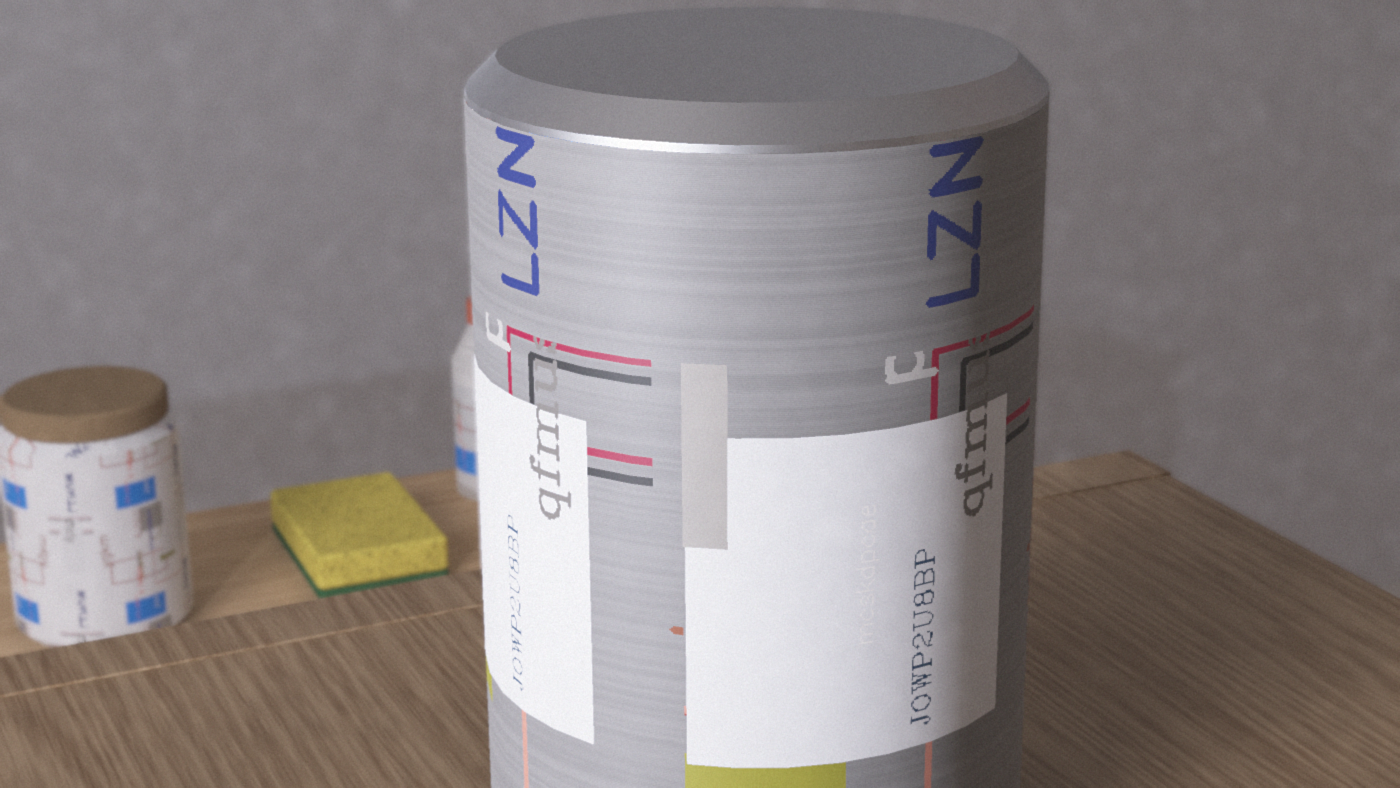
Compute the depth of the can at (x=756, y=397) in camera coordinates. In centimeters, please. No need to be exact. Don't use digits. twenty-seven centimetres
what depth is the surface at (x=378, y=507) at
In centimeters, please. No need to be exact. Don't use digits. one hundred twenty-nine centimetres
How far from the camera would you say the surface at (x=1356, y=638) is in centimeters? No need to be exact. Don't use digits. thirty-eight centimetres
Give me the range from the camera to the surface at (x=1036, y=181). In centimeters, please. No need to be exact. Don't use digits. twenty-eight centimetres
From the camera's point of view, which is nearer: the surface at (x=1036, y=128) or the surface at (x=170, y=340)? the surface at (x=1036, y=128)
distance from camera to the surface at (x=459, y=281) in centimeters? No need to be exact. Don't use digits. two hundred sixty-four centimetres
Is the surface at (x=741, y=253) less than 40 centimetres from the camera? (yes/no) yes
